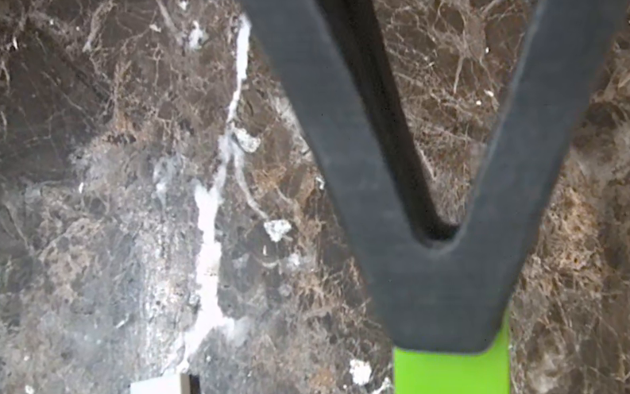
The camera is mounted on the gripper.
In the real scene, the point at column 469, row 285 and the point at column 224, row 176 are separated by 178mm, point to point.
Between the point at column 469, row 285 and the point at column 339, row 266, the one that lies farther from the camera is the point at column 339, row 266.
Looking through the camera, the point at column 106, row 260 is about 236mm away.
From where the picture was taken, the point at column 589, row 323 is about 185mm away.
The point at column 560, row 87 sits 61mm from the camera.
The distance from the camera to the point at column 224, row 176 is 238mm.
